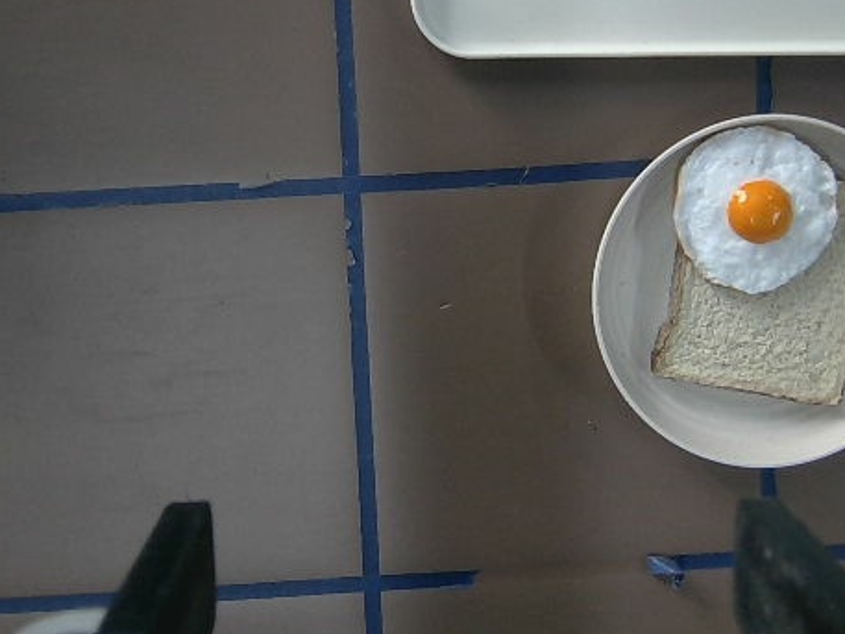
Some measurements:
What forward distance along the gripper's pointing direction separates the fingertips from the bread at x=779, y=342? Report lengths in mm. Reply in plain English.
Along where the gripper points, the separation between its tips and the bread at x=779, y=342 is 323 mm.

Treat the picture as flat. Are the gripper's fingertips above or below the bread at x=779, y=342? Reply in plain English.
The gripper's fingertips appear below the bread at x=779, y=342 in the picture.

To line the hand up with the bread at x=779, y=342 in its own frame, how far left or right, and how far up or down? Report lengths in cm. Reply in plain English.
Aligning the claw with the bread at x=779, y=342 in the gripper frame takes 20.3 cm right and 5.0 cm down.

